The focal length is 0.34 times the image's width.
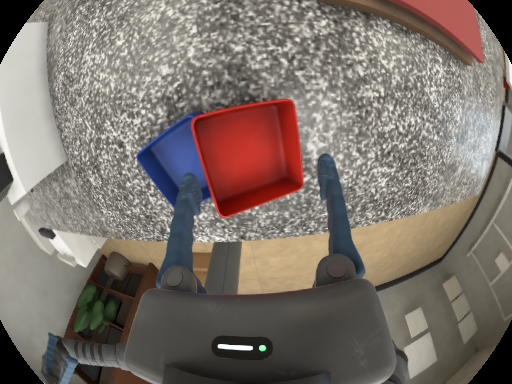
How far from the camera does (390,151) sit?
0.246 metres

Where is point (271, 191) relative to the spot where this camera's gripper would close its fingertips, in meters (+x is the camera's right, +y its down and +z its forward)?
(0.020, 0.017, 0.059)

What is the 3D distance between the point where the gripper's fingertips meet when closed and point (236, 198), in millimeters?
71

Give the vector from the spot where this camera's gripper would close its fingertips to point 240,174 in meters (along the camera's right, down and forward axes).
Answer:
(-0.022, -0.007, 0.058)

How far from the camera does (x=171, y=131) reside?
0.770 feet

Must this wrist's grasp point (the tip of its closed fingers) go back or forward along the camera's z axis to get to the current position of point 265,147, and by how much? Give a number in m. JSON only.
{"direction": "forward", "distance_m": 0.057}

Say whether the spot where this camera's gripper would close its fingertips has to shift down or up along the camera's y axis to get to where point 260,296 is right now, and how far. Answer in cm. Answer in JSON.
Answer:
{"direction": "down", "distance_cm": 5.4}

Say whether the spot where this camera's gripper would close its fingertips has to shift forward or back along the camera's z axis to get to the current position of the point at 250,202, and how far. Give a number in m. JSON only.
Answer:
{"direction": "forward", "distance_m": 0.043}

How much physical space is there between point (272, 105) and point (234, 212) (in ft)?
0.491

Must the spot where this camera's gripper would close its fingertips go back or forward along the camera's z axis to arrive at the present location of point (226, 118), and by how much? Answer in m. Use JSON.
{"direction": "forward", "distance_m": 0.023}

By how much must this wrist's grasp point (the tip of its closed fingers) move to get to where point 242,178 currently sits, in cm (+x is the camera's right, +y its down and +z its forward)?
(-1.9, -0.1, 6.1)

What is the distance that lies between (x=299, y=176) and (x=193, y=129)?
0.481ft

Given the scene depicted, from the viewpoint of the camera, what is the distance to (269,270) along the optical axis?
80.10 inches

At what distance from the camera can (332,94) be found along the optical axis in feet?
0.672

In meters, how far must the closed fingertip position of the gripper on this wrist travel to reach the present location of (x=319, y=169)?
0.063

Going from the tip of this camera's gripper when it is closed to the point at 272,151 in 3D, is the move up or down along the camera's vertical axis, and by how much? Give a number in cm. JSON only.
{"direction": "up", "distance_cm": 4.0}

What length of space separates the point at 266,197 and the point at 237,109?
11.5 cm

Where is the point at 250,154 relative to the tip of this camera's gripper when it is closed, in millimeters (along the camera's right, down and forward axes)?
(-8, -33, 53)

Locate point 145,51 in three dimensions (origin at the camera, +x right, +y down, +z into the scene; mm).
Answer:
(-168, -214, 161)

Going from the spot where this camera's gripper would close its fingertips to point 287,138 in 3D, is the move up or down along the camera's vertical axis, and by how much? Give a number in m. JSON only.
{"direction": "up", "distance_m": 0.055}
